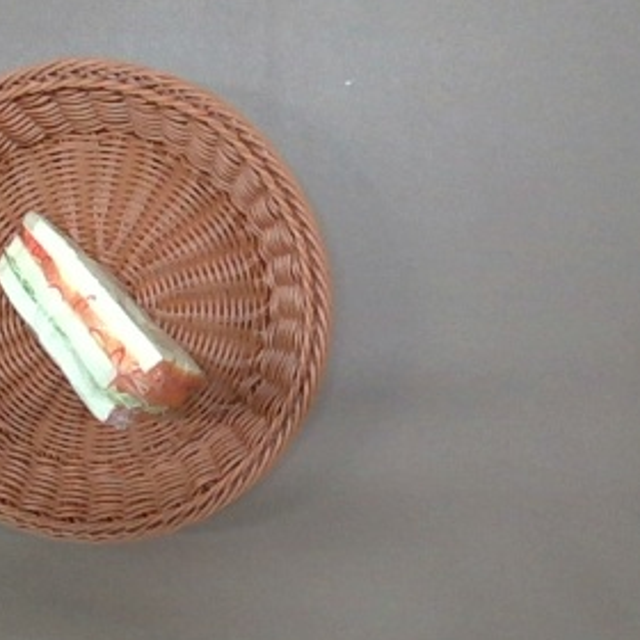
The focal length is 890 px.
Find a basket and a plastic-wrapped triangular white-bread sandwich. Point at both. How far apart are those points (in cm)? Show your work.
Basket: at (131, 156), depth ≈ 55.7 cm
Plastic-wrapped triangular white-bread sandwich: at (120, 362), depth ≈ 47.8 cm
Difference in the image plane ≈ 13.3 cm
Depth difference = 55.7 − 47.8 = 7.9 cm
Total distance = √(difference in the image plane² + depth difference²) = √(13.3² + 7.9²) = 15.5 cm
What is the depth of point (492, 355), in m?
0.595
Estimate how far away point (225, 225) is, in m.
0.566
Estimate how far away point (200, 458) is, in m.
0.587
